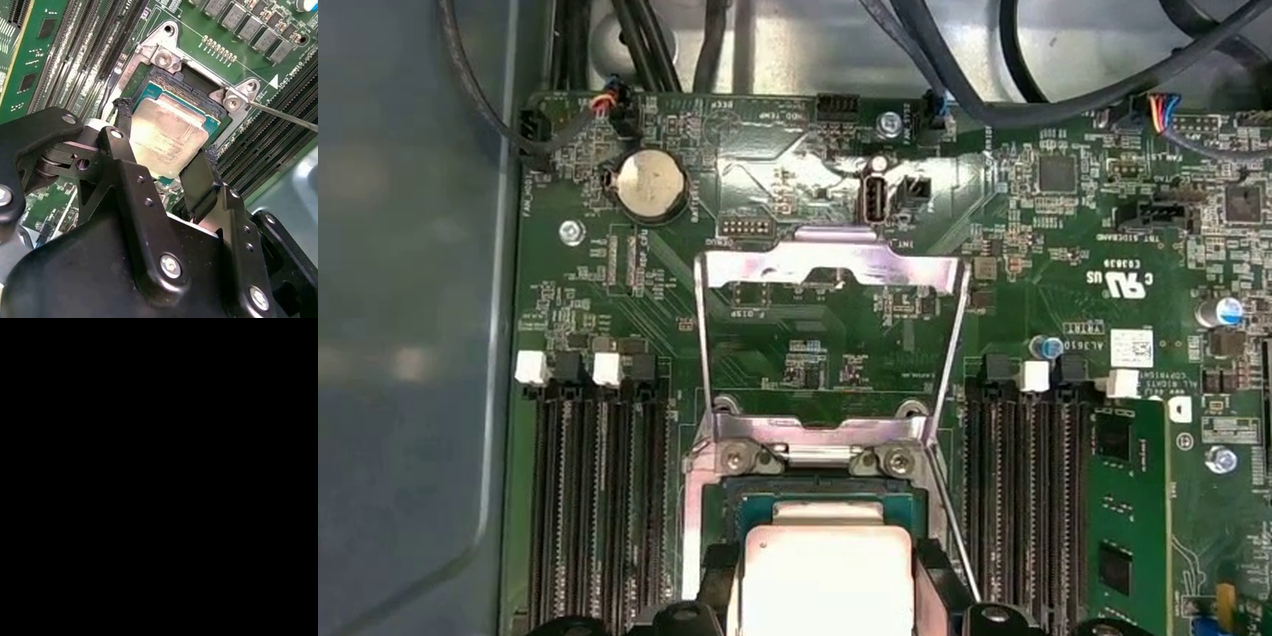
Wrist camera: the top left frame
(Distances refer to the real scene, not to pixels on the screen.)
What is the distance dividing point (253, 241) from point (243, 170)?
0.096 m

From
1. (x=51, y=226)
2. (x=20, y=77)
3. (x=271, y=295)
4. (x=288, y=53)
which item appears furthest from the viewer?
(x=51, y=226)

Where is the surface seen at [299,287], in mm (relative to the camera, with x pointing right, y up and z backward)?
(48, -44, -93)

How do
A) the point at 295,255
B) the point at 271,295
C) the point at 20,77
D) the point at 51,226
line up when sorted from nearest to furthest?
the point at 271,295, the point at 295,255, the point at 20,77, the point at 51,226

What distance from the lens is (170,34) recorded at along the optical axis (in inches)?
5.31

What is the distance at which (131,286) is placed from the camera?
0.059 meters

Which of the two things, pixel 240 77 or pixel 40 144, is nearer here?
pixel 40 144

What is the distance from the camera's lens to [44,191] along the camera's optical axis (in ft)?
0.638

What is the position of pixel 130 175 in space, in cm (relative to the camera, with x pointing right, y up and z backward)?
(-0.9, -0.5, -8.4)

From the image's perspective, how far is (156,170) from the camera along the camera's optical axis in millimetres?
156

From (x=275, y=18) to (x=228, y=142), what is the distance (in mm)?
72

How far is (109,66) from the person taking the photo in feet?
0.466

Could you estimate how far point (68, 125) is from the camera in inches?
3.91

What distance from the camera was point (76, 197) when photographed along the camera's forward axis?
0.198m

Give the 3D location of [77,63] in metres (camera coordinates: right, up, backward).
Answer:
(-0.044, 0.052, -0.140)

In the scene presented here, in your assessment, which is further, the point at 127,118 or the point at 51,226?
the point at 51,226

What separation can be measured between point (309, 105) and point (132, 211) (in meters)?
0.135

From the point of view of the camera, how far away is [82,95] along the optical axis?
0.150 meters

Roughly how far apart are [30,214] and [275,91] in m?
0.198

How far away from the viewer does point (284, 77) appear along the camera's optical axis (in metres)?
0.149

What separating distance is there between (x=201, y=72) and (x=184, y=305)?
114 millimetres

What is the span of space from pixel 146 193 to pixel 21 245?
36 millimetres

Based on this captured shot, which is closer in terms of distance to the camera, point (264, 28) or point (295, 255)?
point (295, 255)
